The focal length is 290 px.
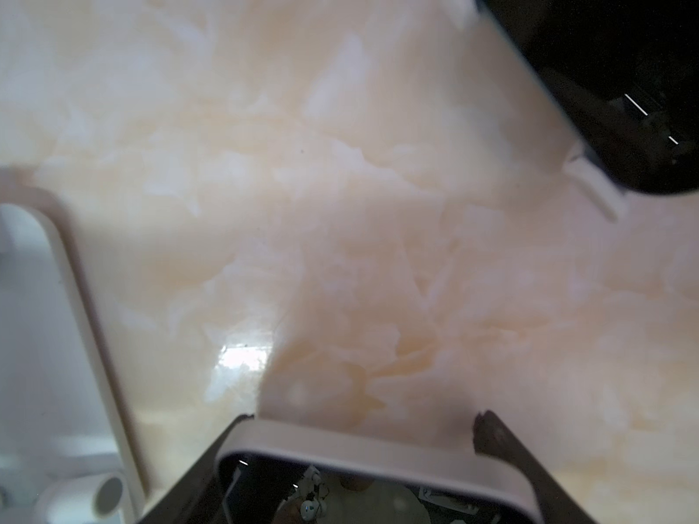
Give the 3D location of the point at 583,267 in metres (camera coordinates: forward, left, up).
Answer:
(0.086, -0.072, -0.002)

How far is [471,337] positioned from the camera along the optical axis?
3.63 inches

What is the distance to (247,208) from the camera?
91 millimetres

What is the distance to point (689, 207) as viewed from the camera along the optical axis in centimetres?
8.1

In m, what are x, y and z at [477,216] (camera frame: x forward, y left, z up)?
(0.086, -0.038, 0.013)

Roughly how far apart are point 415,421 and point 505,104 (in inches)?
3.80

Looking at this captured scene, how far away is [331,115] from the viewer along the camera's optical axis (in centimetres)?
8.5

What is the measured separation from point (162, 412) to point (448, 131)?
0.129m

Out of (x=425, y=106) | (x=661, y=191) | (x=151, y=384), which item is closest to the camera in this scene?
(x=661, y=191)

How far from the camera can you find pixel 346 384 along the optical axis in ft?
0.322

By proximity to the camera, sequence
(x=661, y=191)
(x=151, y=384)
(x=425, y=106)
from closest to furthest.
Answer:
(x=661, y=191) → (x=425, y=106) → (x=151, y=384)

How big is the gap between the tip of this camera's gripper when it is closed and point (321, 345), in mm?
28

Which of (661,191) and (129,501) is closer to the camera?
(661,191)

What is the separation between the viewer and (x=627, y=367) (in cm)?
9.0

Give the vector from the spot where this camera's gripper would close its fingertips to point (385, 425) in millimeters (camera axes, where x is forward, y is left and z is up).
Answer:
(5, -9, -1)

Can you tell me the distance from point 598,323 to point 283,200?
0.105 m

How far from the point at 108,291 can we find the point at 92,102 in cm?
5.4

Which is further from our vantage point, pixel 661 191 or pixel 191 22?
pixel 191 22

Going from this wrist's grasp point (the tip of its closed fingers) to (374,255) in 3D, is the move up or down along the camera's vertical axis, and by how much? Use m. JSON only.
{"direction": "up", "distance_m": 0.053}

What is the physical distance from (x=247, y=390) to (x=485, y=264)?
0.287 ft

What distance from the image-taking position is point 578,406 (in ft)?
0.307

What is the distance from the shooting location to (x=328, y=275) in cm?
9.3

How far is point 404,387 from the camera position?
0.097m

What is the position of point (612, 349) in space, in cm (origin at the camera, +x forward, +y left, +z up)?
(9.0, -8.4, -2.6)

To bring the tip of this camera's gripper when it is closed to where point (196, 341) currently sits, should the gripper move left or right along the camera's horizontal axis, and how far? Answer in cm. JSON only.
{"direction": "left", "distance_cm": 5.4}
